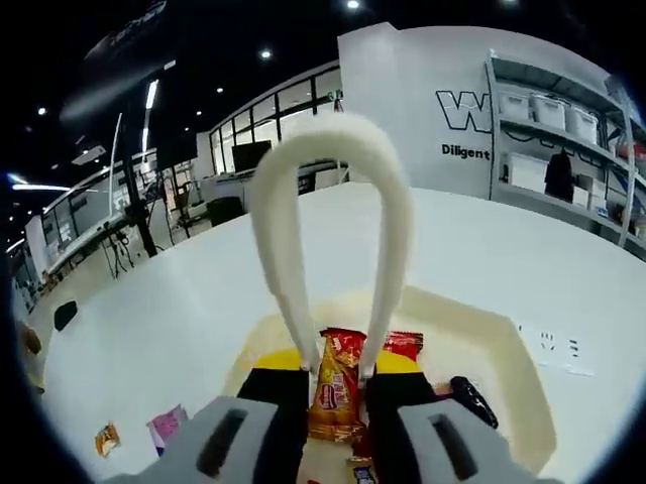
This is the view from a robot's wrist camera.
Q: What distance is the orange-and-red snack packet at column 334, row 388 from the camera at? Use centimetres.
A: 10.3
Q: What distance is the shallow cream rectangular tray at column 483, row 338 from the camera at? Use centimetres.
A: 12.6
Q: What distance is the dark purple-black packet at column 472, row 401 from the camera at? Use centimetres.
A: 8.1
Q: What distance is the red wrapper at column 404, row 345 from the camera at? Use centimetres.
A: 13.4
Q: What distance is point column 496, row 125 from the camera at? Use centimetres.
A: 104.0
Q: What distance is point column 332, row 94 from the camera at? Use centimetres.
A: 259.5
